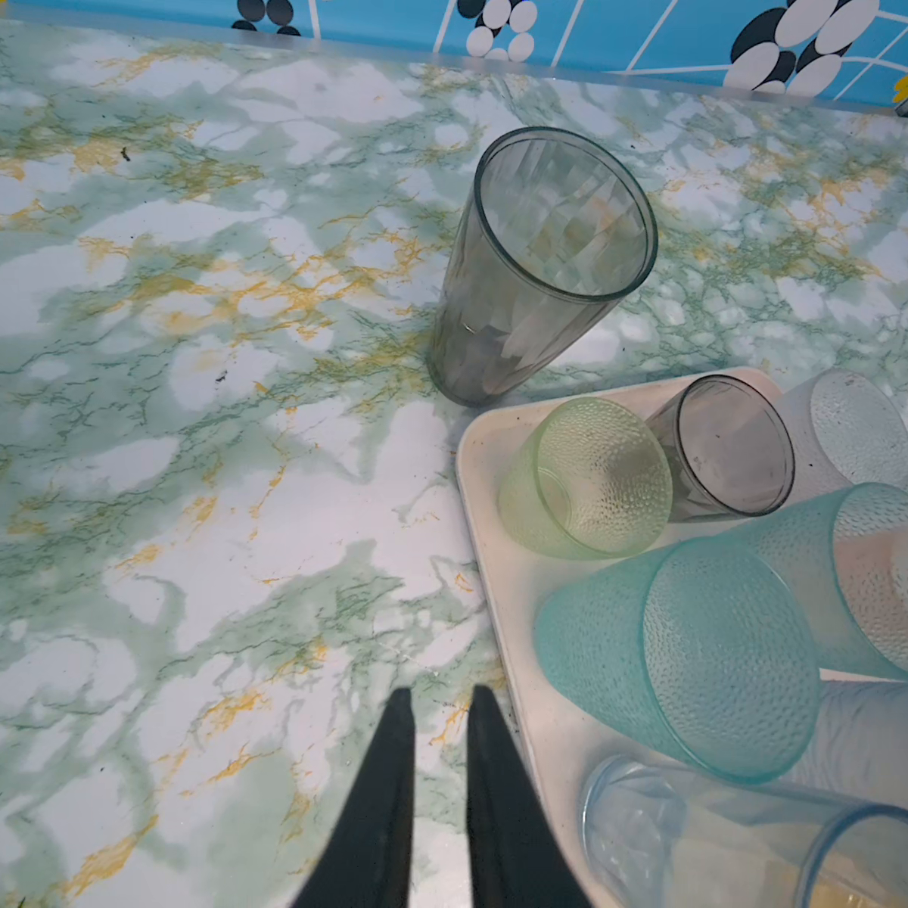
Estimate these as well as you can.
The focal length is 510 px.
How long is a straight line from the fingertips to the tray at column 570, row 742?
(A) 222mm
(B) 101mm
(A) 222mm
